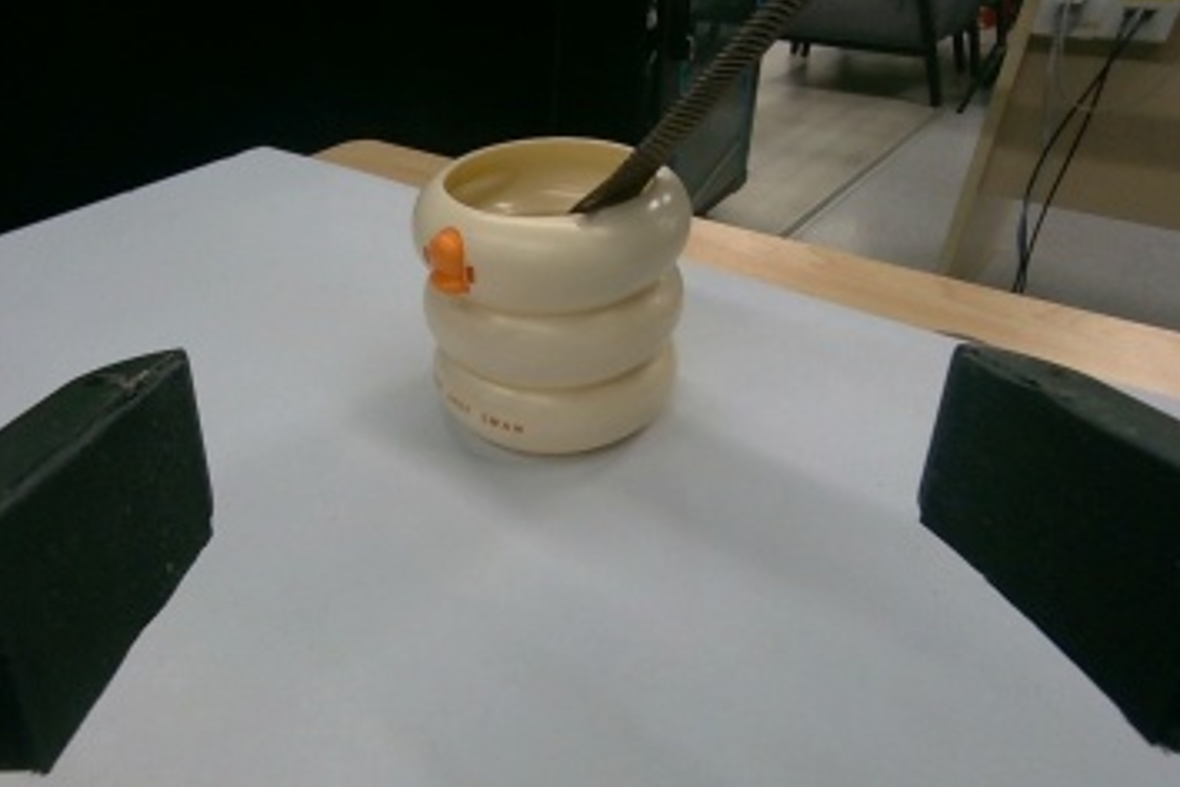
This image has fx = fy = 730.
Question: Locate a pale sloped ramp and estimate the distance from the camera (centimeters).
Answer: I don't see any pale sloped ramp in this image.

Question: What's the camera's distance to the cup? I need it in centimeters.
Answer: 24.1 centimetres

